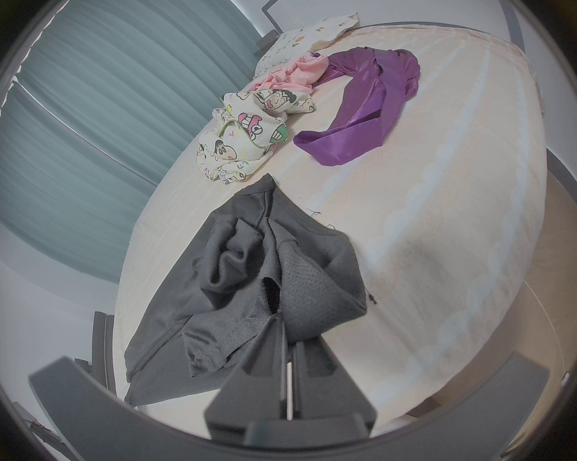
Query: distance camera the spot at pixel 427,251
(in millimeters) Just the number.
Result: 90
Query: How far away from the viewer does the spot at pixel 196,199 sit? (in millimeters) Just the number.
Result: 338
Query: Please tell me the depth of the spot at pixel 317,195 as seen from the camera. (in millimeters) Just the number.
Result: 162
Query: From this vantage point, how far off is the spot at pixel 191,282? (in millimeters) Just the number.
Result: 206
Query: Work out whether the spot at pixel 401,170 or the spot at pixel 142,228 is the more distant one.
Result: spot at pixel 142,228
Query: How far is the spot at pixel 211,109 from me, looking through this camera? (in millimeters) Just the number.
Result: 1141
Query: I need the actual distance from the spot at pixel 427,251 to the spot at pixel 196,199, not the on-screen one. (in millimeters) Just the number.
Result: 405
